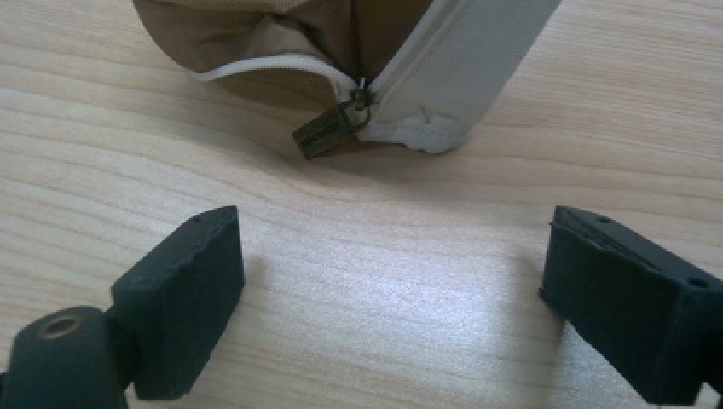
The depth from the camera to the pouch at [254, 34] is 9.1 cm.
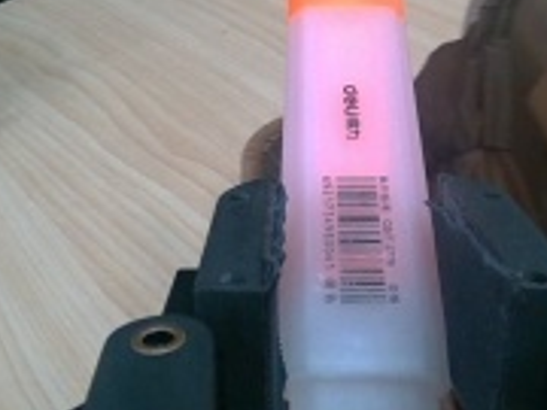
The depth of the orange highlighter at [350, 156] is 9.8 cm.
